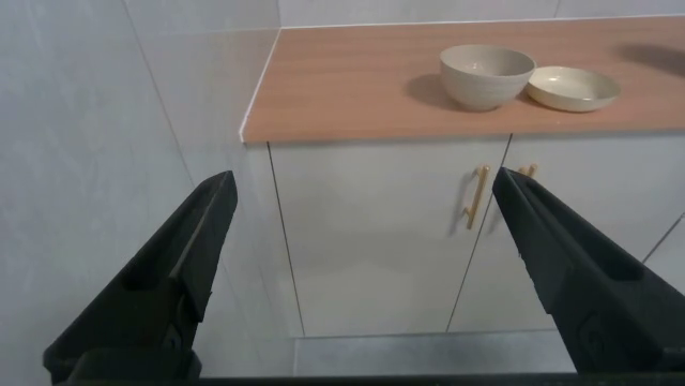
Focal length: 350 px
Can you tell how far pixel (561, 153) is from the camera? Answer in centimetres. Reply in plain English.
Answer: Roughly 51.6 cm from the viewpoint.
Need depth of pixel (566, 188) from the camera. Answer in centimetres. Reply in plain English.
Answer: That's 56.4 cm.
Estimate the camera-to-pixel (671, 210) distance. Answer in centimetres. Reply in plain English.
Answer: Pixel (671, 210) sits about 60.1 cm away.
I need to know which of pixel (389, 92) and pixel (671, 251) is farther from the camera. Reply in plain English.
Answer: Probably pixel (671, 251).
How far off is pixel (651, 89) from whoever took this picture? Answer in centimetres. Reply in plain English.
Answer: Roughly 59.5 cm.
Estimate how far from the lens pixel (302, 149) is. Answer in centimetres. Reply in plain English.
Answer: Looks like 49.9 cm.
